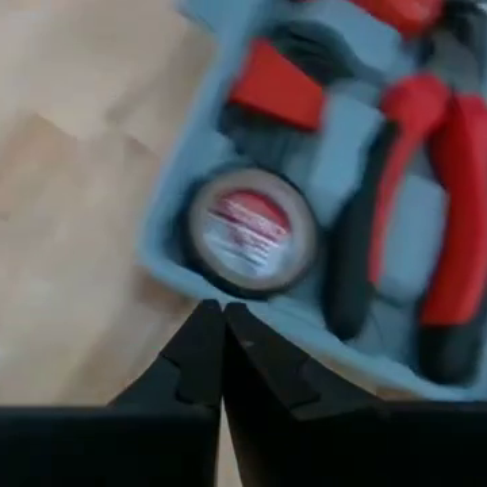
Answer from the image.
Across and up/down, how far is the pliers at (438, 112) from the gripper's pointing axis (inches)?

Right by 3.4 in, up by 1.9 in

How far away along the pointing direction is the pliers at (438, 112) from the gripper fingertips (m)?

0.076 m

